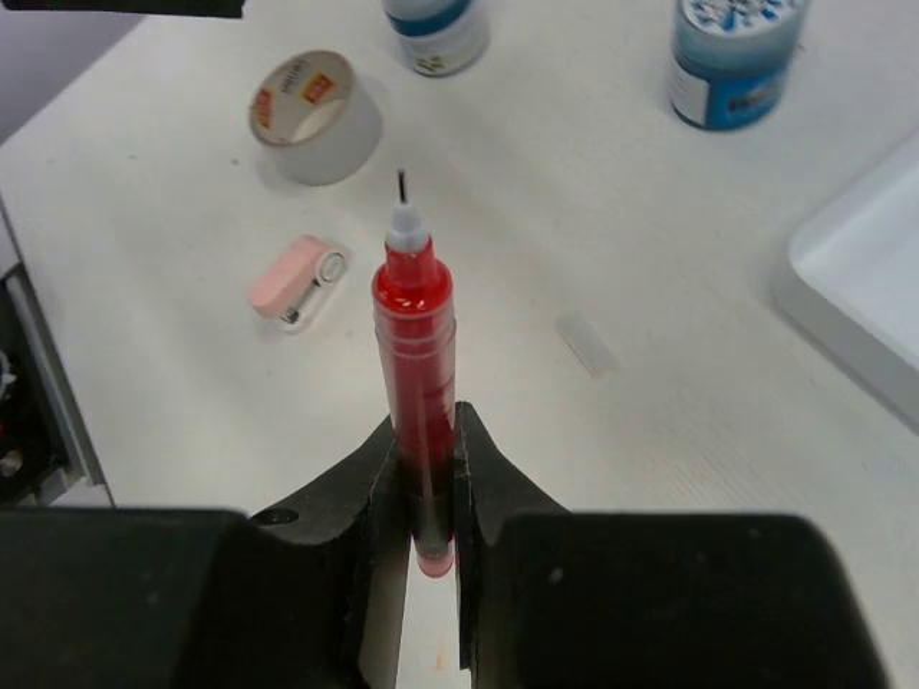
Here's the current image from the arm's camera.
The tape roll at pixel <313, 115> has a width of 8.0 cm.
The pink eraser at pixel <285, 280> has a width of 2.6 cm.
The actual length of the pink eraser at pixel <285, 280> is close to 6.2 cm.
